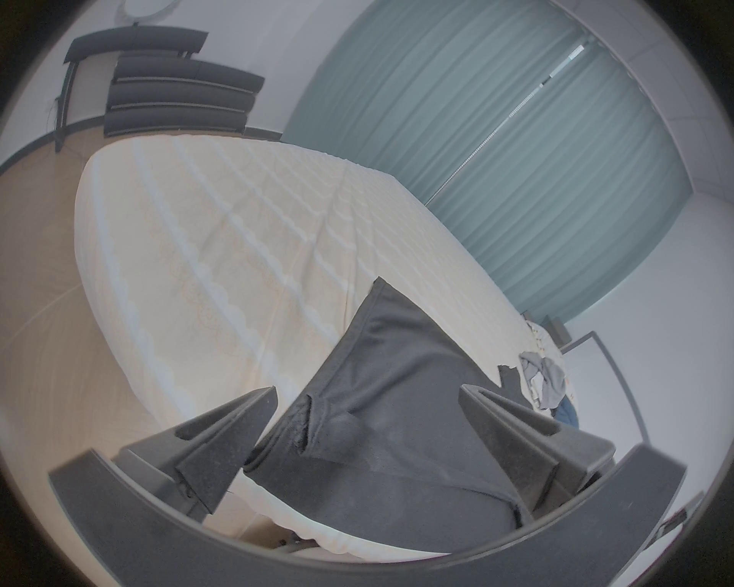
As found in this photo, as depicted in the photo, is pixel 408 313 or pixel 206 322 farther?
pixel 408 313

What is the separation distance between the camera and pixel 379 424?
17.5cm

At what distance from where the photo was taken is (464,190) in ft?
4.317

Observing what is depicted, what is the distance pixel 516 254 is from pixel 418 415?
1686 mm

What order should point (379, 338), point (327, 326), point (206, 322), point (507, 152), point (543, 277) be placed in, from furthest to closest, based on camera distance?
point (543, 277) → point (507, 152) → point (379, 338) → point (327, 326) → point (206, 322)

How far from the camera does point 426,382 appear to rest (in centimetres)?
25.1

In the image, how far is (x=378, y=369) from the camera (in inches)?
8.59

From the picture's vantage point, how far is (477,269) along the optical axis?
3.531 feet

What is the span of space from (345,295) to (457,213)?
1506 millimetres

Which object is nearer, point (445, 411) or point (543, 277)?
point (445, 411)

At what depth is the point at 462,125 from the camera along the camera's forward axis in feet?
3.608

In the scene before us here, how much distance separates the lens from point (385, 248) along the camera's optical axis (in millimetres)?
427

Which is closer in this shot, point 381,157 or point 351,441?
point 351,441

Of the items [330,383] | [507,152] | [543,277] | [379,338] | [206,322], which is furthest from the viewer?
[543,277]

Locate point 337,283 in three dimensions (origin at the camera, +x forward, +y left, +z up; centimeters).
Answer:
(26.9, 3.7, 1.4)

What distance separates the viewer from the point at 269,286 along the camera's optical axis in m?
0.199

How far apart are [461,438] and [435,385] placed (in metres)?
0.088

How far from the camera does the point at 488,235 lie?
1.389 metres

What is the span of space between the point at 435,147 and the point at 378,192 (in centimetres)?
101.9

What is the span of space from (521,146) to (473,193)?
21.17 inches

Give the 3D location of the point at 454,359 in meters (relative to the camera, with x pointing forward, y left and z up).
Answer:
(0.325, -0.156, -0.115)

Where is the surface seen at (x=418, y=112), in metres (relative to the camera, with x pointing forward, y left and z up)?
(1.168, -0.408, 1.383)

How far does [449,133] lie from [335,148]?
0.978m
